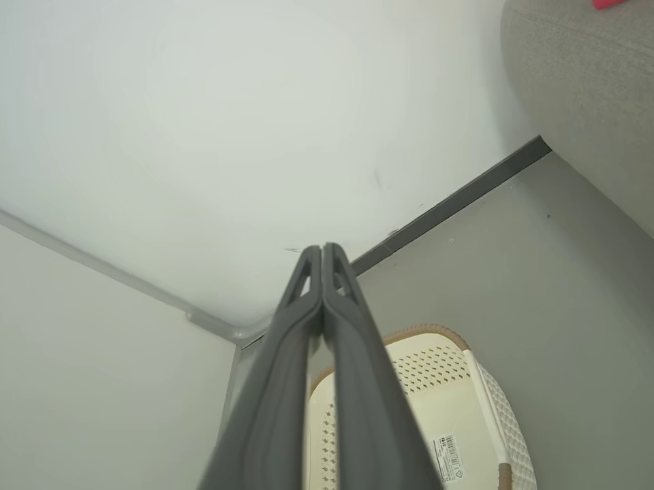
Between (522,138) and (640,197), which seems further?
(522,138)

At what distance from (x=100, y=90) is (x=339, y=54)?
0.381 m

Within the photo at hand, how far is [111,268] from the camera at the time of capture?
755 mm

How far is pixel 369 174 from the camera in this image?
0.632m

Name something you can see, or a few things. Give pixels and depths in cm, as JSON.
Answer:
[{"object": "white printed label", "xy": [447, 458], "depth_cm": 46.6}]

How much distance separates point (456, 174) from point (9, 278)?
2.865ft

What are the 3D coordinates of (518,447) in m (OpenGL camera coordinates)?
(0.198, -0.210, -0.354)

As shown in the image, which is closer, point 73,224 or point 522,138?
point 522,138

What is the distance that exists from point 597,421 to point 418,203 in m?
0.426

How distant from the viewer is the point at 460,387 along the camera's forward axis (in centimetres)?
49.3

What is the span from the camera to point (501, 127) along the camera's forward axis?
577 millimetres

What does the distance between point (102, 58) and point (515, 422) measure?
740 mm

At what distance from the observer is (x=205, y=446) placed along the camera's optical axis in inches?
28.11

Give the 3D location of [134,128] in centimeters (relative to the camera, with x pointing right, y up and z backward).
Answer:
(-32.9, 20.0, -55.0)

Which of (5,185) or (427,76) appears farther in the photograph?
(5,185)

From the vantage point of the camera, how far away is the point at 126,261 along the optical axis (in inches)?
30.03

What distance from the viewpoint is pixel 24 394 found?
52.9 cm

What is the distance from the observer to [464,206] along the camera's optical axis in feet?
2.240
